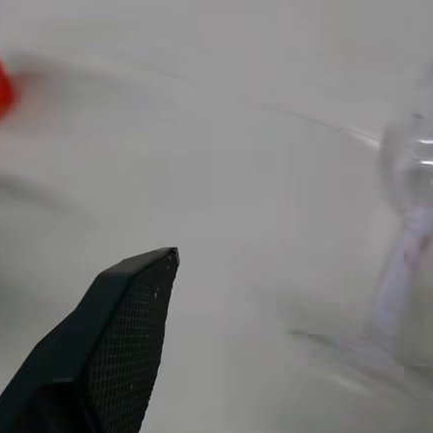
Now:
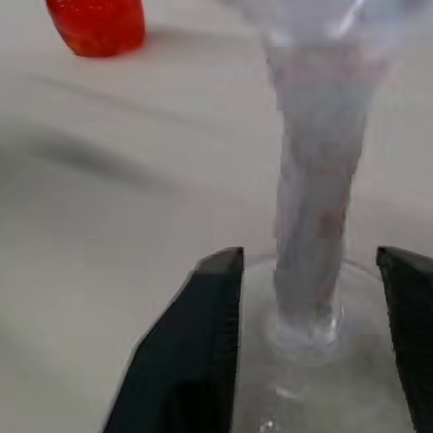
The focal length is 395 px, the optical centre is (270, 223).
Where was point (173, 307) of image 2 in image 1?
on the gripper
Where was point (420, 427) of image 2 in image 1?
on the gripper
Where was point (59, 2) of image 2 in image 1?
out of view
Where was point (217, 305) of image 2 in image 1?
on the gripper
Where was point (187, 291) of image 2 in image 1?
on the gripper
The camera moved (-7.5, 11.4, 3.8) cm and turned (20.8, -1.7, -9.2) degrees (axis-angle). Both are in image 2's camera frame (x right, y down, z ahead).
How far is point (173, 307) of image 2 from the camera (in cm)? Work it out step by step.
Match in image 1: it moves with the camera, so can't triangulate
Depth by eye ≈ 7.0 cm
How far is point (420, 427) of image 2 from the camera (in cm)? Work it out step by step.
Match in image 1: it moves with the camera, so can't triangulate
Depth by eye ≈ 7.4 cm
